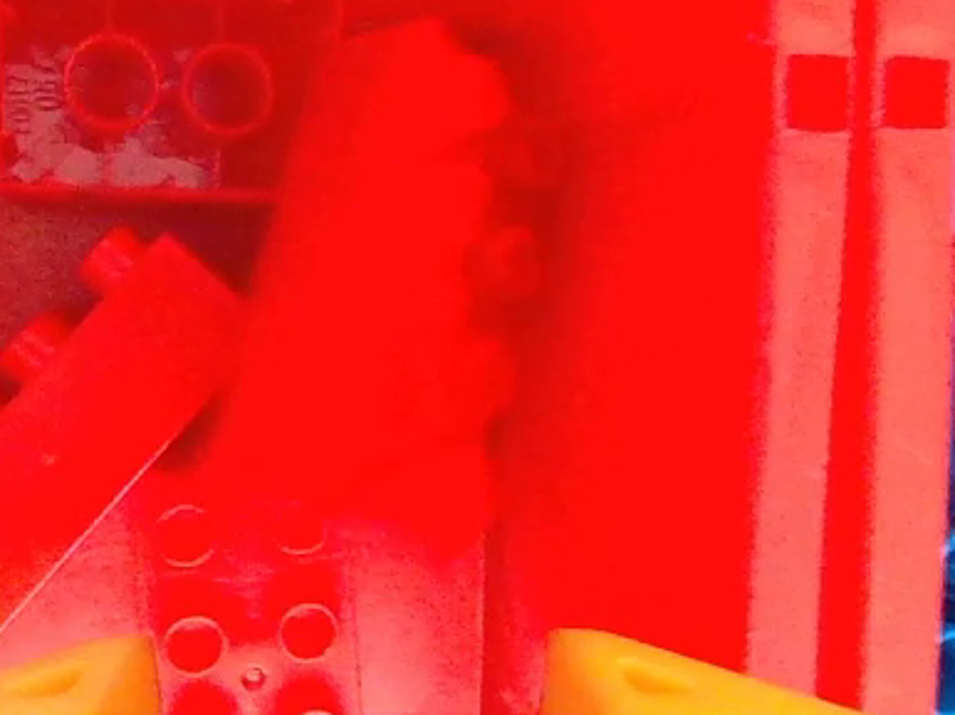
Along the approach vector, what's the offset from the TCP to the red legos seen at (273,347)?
4.8cm
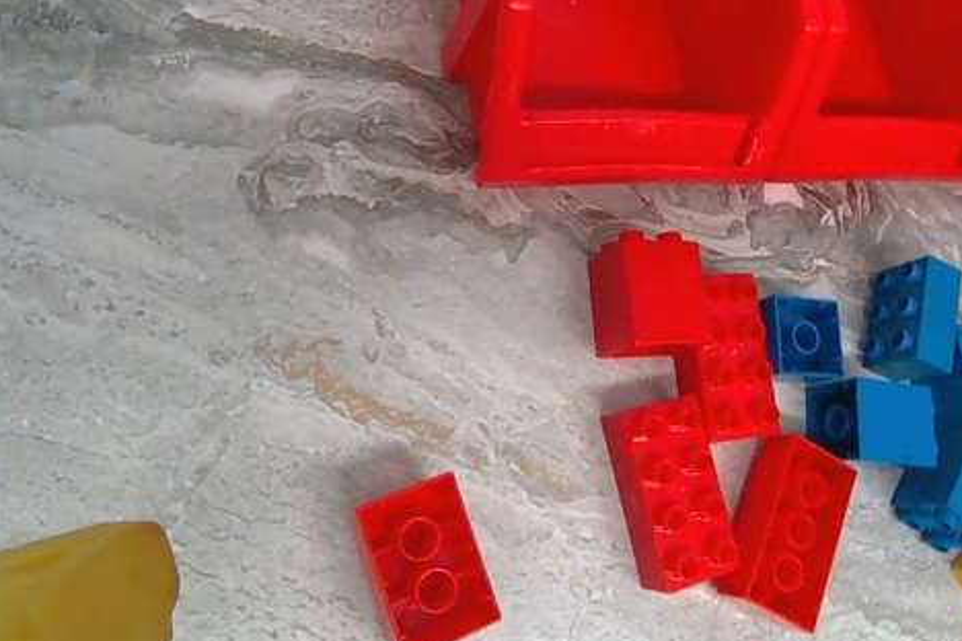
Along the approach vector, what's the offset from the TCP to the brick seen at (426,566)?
11.3cm
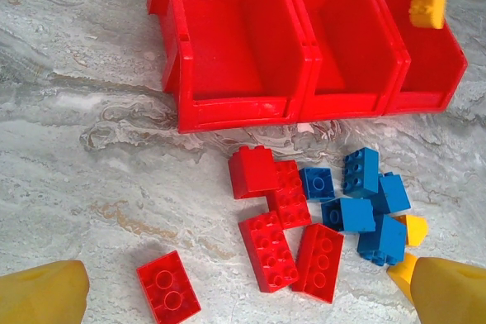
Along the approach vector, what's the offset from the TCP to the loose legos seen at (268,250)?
14.8cm
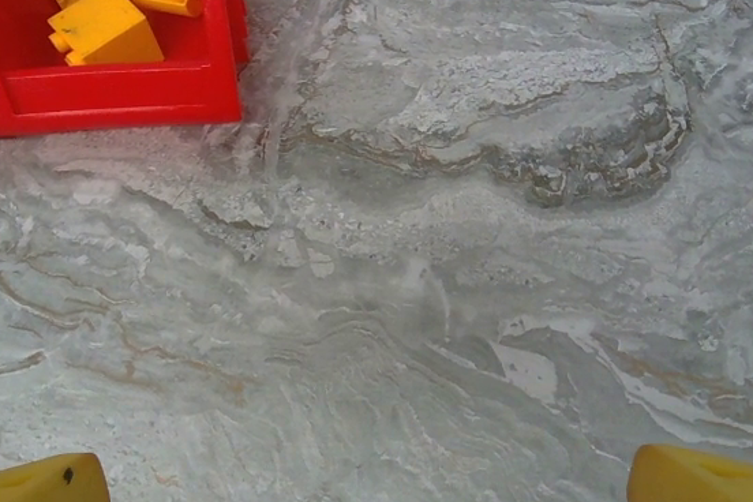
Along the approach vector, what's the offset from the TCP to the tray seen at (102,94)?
18.9cm
